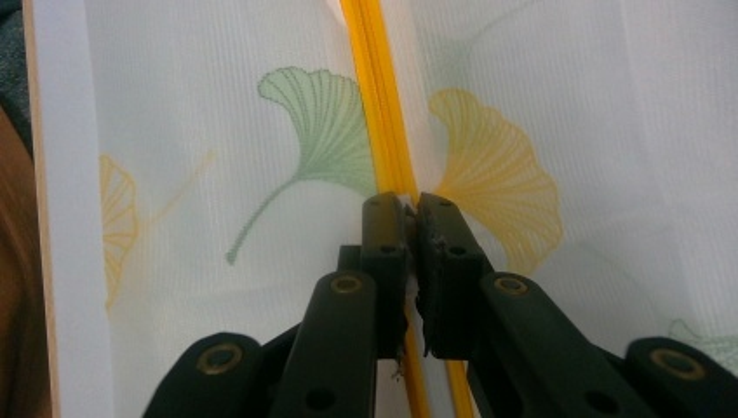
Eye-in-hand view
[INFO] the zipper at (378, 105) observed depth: 11.9cm
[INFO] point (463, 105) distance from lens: 11.8cm
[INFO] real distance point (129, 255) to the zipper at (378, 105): 8.9cm
